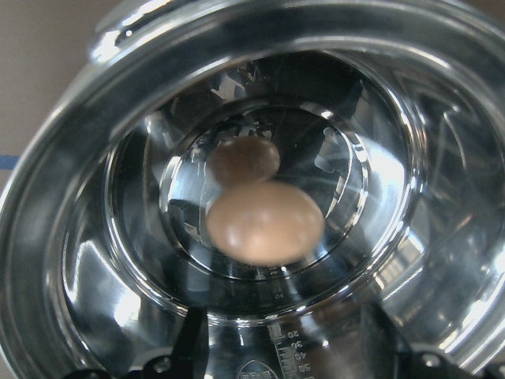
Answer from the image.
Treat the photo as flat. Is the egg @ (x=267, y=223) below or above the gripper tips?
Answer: above
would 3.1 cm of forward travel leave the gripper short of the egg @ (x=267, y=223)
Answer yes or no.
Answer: yes
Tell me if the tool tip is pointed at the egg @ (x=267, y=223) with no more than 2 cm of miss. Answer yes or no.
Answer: no
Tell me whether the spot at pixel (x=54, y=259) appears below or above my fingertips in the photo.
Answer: above
